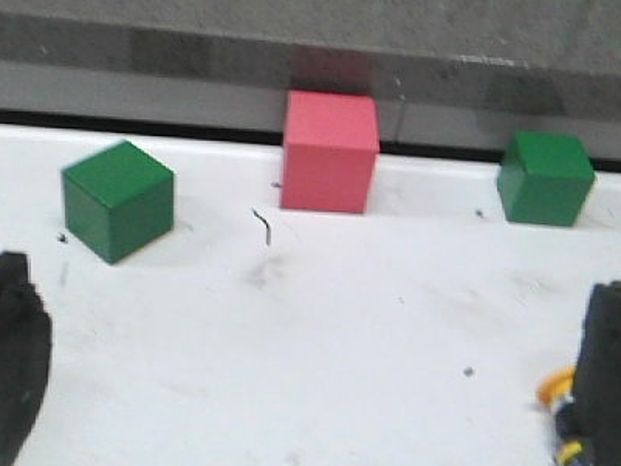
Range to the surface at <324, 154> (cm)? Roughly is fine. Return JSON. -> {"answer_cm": 48}
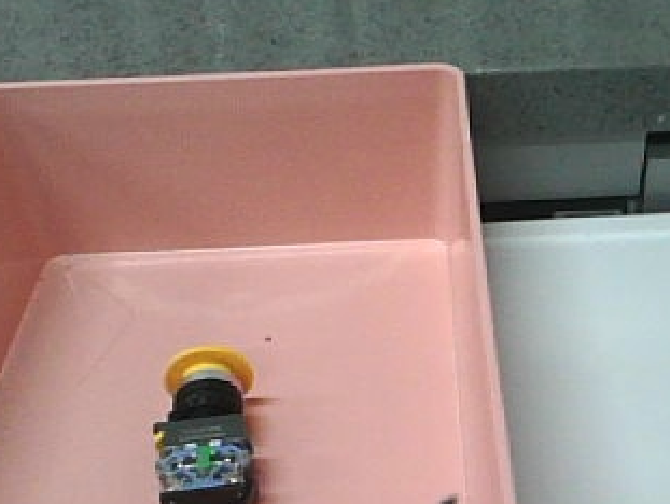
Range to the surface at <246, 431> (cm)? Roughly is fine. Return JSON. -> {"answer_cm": 44}
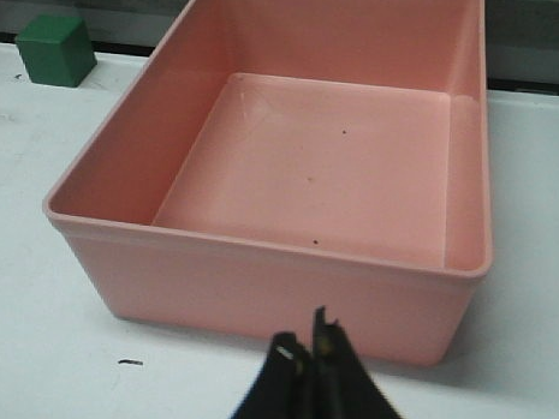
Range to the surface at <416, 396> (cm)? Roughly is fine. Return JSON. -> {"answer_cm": 35}
